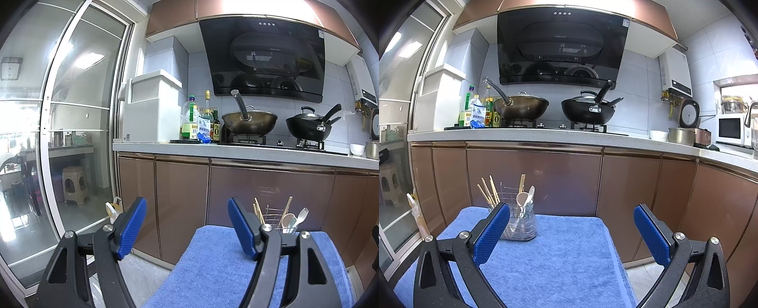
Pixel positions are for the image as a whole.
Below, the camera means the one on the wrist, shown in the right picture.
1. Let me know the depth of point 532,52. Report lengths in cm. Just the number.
69.2
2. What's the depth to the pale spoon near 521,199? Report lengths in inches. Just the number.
16.0
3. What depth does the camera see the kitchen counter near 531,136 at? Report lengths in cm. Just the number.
50.1
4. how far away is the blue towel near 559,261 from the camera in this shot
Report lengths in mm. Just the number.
327
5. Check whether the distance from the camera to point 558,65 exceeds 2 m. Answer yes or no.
No.
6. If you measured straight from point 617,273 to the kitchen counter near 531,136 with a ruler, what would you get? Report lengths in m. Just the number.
0.508
